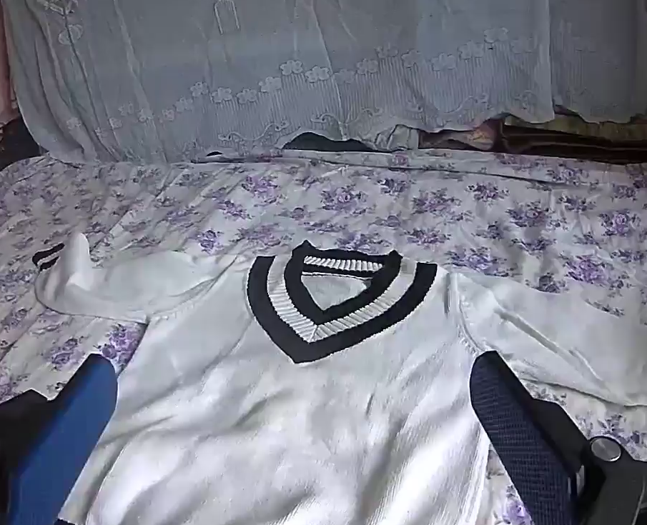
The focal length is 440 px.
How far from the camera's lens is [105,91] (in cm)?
98.9

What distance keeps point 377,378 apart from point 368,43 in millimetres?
729

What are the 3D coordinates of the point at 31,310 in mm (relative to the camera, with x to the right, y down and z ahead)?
(-379, 69, 481)

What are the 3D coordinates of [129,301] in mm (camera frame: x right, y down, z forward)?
(-230, 49, 487)

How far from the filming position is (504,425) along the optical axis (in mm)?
94

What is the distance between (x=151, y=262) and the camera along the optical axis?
1.821ft

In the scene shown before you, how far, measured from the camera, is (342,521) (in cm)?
24.7

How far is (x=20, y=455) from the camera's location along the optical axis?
63 millimetres

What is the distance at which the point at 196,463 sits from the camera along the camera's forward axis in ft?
0.937

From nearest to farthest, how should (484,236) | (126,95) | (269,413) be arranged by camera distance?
(269,413) → (484,236) → (126,95)

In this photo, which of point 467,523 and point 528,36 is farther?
point 528,36

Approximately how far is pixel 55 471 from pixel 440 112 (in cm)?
89.3

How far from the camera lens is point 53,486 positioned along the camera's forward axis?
7.0 cm

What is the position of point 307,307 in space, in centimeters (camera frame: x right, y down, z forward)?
(-1.7, 4.9, 47.5)

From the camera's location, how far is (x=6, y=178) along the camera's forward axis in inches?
39.42

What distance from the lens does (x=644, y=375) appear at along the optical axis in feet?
1.066

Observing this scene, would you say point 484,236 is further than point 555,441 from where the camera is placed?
Yes

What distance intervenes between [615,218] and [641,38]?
42.6cm

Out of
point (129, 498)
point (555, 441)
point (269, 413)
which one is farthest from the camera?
point (269, 413)

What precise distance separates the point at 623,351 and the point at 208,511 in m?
0.395

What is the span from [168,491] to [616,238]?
64.7 centimetres

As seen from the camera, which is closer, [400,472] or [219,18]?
[400,472]

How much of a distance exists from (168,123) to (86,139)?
300mm
